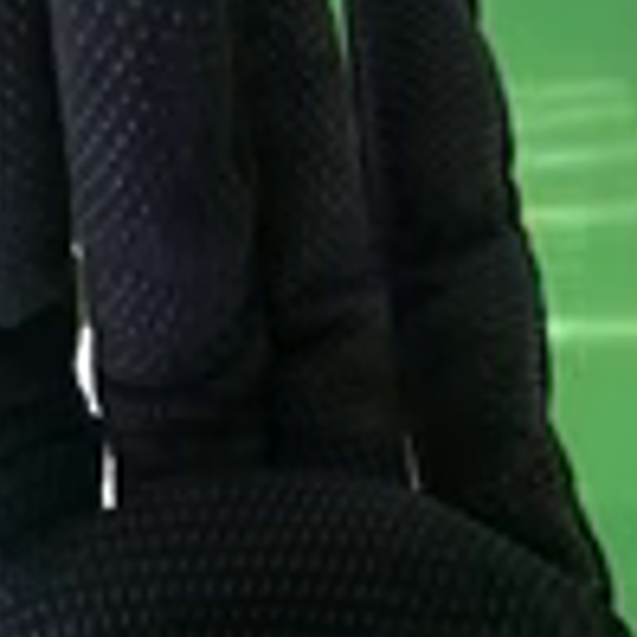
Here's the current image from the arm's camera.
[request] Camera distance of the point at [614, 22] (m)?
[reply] 1.15 m
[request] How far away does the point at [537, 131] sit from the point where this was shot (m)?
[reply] 1.21 m
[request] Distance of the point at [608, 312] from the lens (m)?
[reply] 1.22 m
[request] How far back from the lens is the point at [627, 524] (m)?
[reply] 1.26 m
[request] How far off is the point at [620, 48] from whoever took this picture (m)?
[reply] 1.15 m
